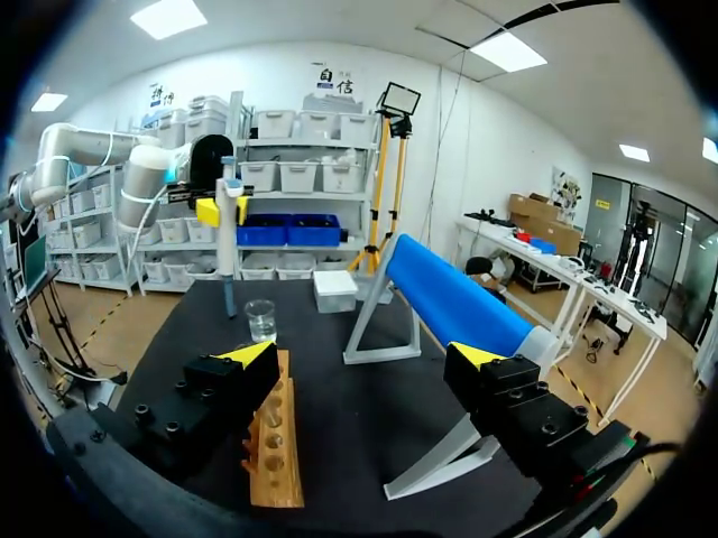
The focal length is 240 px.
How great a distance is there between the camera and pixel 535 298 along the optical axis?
7.910 ft

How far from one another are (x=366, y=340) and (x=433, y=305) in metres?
0.315

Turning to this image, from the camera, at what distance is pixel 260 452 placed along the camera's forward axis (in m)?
0.177

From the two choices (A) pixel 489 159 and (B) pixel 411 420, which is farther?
(A) pixel 489 159

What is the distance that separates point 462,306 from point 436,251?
275.1 centimetres

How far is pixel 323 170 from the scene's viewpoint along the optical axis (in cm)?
165.2

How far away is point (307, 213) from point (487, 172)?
2.284 m

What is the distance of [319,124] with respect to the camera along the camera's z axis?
1.584 m

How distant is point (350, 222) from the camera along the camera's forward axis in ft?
7.994

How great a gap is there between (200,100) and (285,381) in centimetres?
212.4

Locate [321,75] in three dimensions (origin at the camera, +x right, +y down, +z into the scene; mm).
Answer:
(-426, -1868, 1805)

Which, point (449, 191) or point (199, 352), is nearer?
point (199, 352)

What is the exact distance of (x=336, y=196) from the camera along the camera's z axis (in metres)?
1.763

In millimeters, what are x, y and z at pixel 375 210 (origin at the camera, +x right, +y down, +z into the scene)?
(88, -402, 1809)

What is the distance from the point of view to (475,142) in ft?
7.978

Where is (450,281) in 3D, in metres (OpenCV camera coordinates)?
(0.088, 0.020, 0.230)

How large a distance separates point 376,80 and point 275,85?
1.037 meters

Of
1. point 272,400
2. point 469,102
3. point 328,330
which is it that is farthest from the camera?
point 469,102

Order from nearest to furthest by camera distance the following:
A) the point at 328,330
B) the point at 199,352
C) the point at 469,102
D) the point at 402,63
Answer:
1. the point at 199,352
2. the point at 328,330
3. the point at 402,63
4. the point at 469,102

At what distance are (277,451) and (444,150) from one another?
2.849 m

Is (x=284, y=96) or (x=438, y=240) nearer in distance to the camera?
(x=284, y=96)

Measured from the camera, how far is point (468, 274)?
5.671 feet

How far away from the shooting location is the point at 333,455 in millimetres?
253
